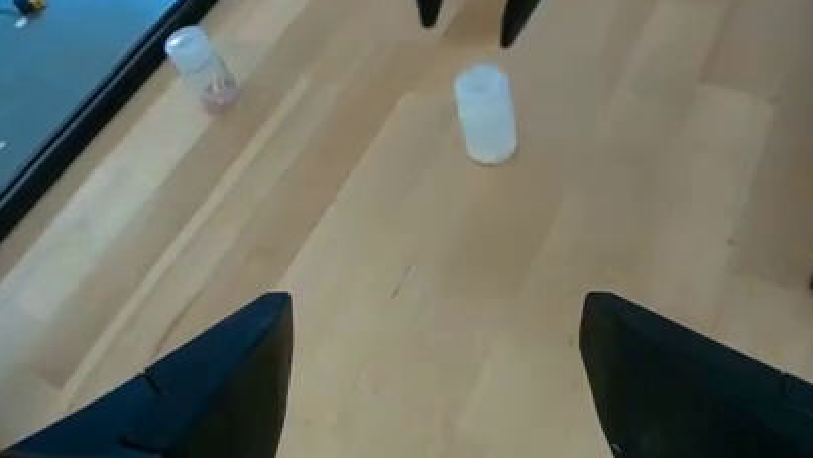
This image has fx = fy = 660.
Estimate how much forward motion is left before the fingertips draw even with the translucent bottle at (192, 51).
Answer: Approx. 41 cm.
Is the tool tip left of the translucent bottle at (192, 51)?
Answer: nope
